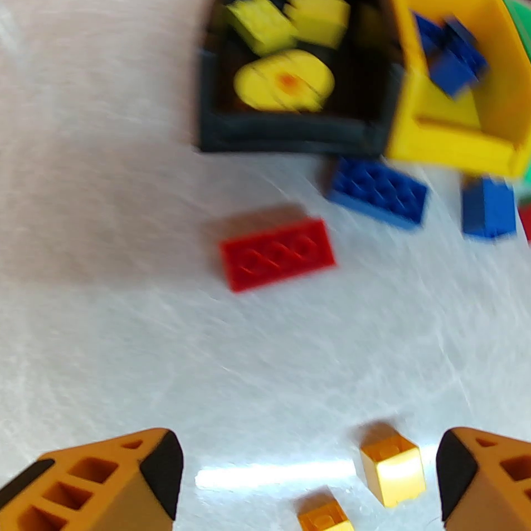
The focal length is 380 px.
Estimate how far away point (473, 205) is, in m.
0.256
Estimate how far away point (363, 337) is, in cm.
24.4
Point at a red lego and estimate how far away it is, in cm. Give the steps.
Location: (278, 254)
Endpoints: (224, 268), (328, 241)
Span in pixels = √((328 - 224)² + (268 - 241)²) = 107 px
Physical span ≈ 6.4 cm
Depth = focal length · physical span / span in pixels = 380 · 6.4 / 107 = 22.7 cm
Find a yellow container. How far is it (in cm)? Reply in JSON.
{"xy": [464, 139], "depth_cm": 22.9}
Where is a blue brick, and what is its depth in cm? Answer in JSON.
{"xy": [365, 187], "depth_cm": 23.5}
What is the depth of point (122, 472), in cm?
6.3
